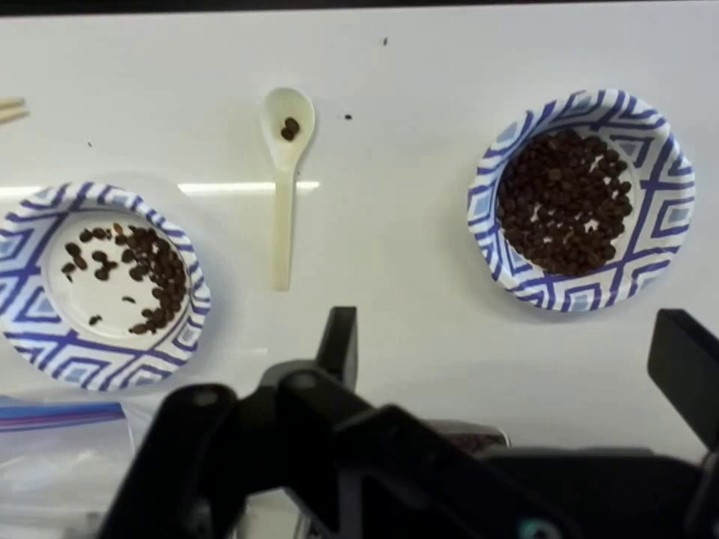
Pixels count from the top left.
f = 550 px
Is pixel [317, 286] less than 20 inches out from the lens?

Yes

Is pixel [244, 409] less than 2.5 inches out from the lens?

No

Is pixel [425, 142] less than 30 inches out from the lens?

Yes

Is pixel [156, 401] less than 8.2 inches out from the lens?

No

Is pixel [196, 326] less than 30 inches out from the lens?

Yes

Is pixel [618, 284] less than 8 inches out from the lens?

No

